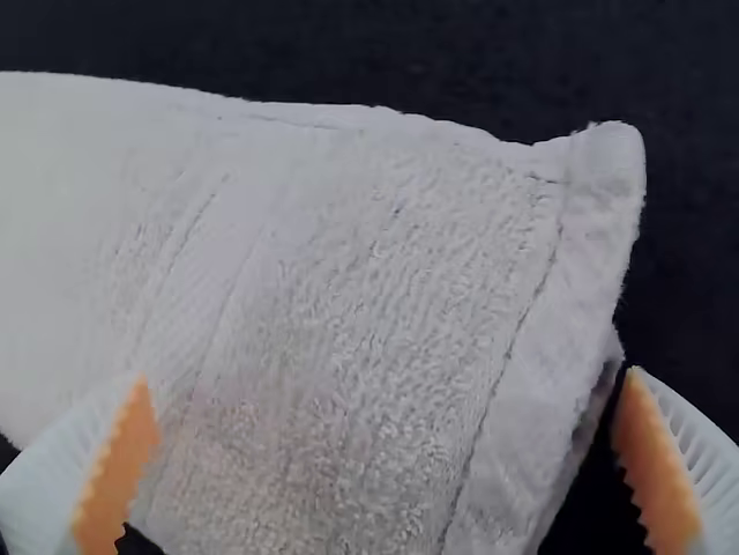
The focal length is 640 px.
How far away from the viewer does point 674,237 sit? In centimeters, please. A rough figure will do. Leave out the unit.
12
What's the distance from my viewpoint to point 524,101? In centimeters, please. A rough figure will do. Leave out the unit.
14
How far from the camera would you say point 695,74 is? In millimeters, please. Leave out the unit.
130
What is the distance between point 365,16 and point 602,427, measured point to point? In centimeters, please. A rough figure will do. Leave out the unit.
13
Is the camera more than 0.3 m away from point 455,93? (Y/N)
N
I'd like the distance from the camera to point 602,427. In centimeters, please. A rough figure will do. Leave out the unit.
12
